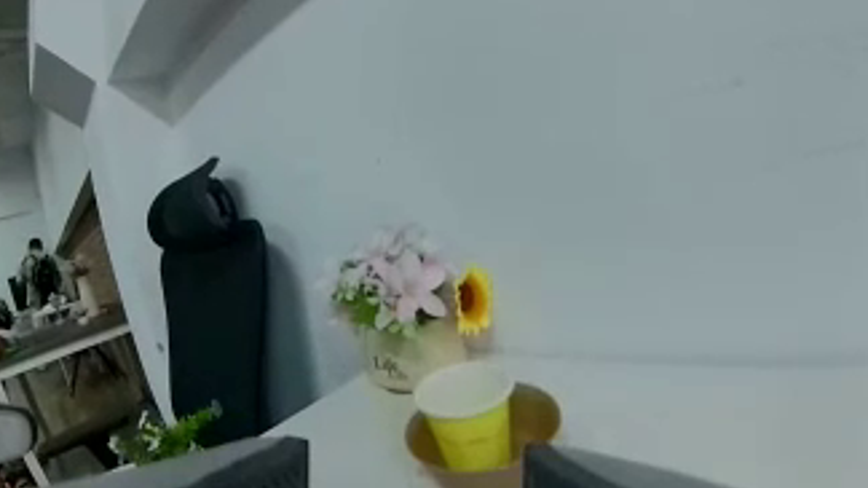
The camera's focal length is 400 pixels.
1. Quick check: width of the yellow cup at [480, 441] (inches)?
2.2 inches
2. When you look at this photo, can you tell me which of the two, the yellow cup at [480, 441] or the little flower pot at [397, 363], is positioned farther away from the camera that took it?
The little flower pot
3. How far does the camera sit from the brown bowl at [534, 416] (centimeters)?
29.3 centimeters
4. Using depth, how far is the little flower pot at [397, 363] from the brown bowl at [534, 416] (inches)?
7.7 inches
